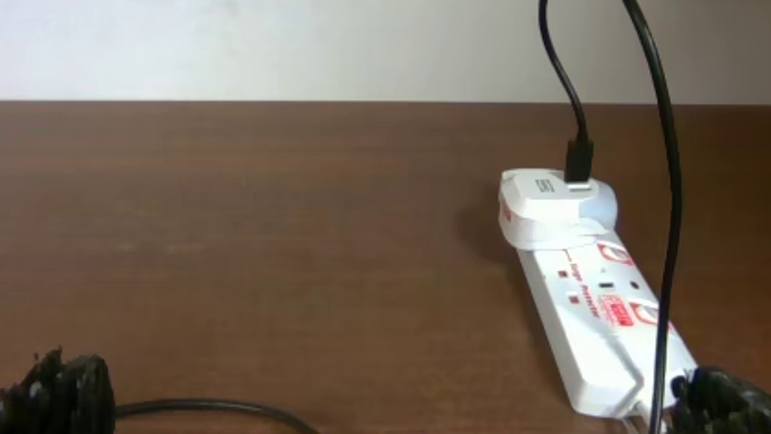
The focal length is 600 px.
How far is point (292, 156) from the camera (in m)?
0.519
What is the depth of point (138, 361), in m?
0.313
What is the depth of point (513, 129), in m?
0.589
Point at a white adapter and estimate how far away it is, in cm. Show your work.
Location: (597, 303)
Endpoints: (541, 169), (639, 416)
Span in pixels = sqrt((639 - 541)**2 + (416 - 169)**2) = 266 px
True span ~ 15.6 cm
Distance = focal length * true span / span in pixels = 600 * 15.6 / 266 = 35.2 cm
